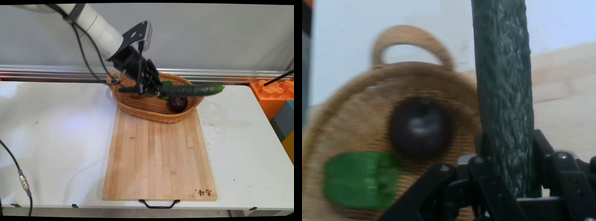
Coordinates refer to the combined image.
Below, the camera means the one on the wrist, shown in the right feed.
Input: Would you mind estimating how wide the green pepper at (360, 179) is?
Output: Approximately 3.3 in
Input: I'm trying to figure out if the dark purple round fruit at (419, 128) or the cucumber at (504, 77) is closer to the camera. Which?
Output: The cucumber
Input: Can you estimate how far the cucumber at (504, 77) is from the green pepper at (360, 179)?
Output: Approximately 9.7 in
